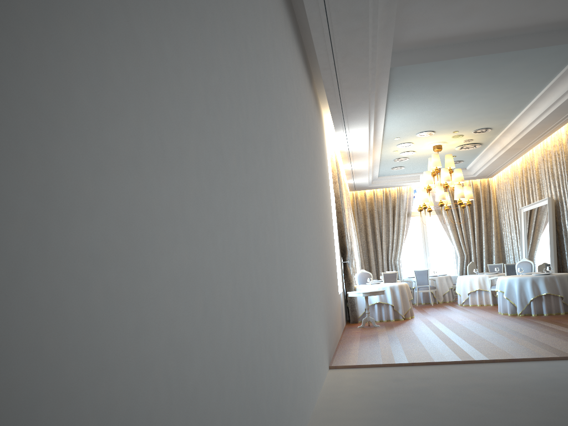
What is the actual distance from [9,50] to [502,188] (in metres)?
17.3

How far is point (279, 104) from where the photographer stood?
4.26 m

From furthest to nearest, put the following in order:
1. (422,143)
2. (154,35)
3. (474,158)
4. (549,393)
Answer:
(474,158)
(422,143)
(549,393)
(154,35)

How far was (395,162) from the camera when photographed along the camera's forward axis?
14653mm

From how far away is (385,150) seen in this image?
13097 mm

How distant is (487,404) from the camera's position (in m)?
4.44

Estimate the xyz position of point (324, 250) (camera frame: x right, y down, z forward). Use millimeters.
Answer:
(624, 581, 7526)

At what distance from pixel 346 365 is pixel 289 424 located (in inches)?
130

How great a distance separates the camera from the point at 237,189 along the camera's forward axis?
100 inches

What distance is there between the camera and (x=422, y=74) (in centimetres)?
803

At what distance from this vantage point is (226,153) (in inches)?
94.4

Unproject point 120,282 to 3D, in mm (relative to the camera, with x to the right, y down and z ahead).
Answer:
(-420, 178, 1264)

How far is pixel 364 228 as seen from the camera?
17907 mm

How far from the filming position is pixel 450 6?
21.1 feet

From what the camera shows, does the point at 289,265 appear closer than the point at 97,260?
No

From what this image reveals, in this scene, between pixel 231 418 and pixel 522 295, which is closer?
pixel 231 418

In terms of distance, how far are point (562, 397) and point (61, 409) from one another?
4785mm

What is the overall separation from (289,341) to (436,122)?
27.6 feet

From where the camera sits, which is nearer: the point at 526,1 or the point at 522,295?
the point at 526,1

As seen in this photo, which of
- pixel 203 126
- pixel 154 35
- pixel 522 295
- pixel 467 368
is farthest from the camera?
pixel 522 295

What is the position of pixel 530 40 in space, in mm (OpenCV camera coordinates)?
(3675, -2573, 7348)

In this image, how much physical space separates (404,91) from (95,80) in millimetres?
8179

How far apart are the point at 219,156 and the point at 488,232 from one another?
16.7 metres
